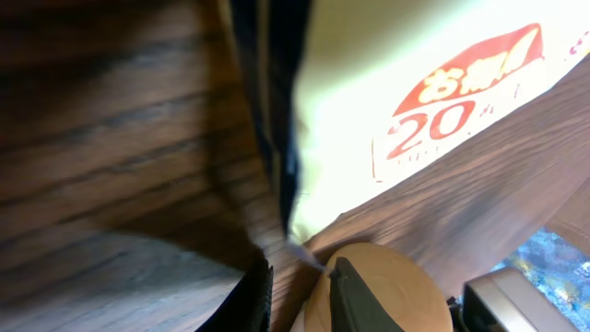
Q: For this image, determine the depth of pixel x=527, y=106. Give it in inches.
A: Close to 6.0 in.
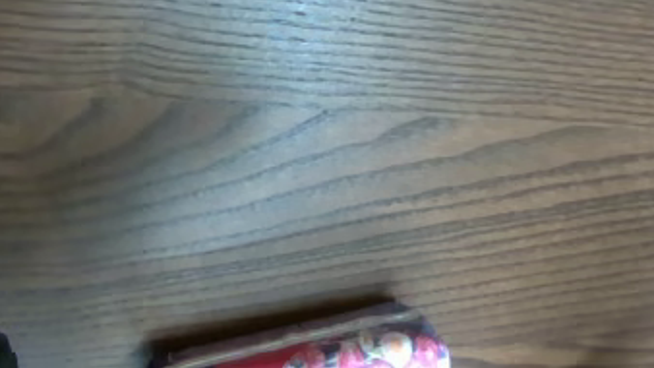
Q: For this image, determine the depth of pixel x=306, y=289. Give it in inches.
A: Close to 11.7 in.
